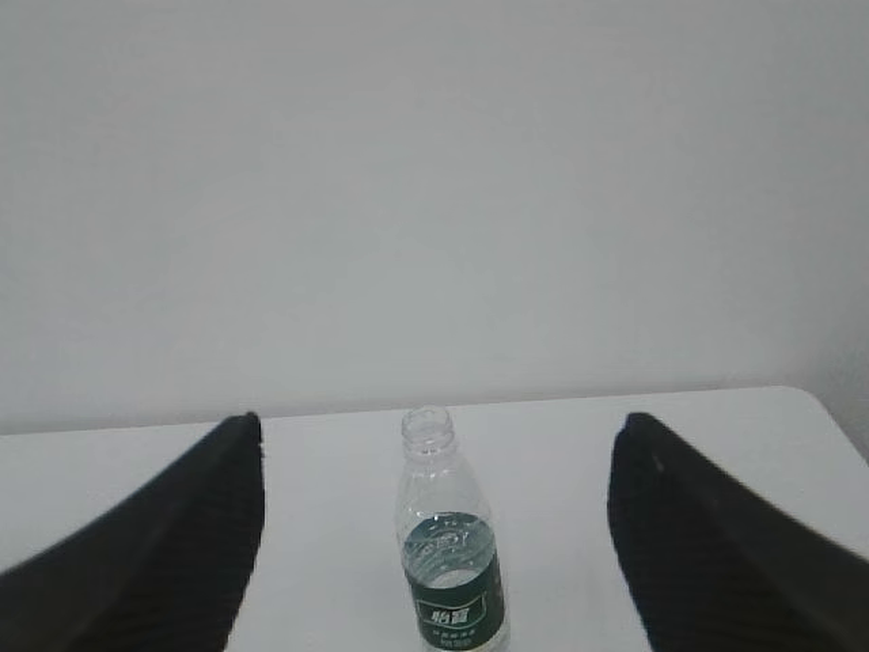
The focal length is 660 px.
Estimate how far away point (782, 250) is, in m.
0.591
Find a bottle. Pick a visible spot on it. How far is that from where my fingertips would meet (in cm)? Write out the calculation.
Where the fingertips would meet: at (431, 442), depth: about 12.1 cm
Bottle: at (441, 508), depth: about 38.3 cm
Ahead = object depth - fingertip depth = 38.3 - 12.1 = 26.2 cm
Right of the fingertips: about 0.4 cm
Down from the fingertips: about 9.3 cm
Distance = sqrt(ahead^2 + right^2 + down^2) = sqrt(26.2^2 + 0.4^2 + 9.3^2) = 27.8 cm
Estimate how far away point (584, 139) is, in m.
0.552
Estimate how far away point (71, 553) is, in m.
0.076
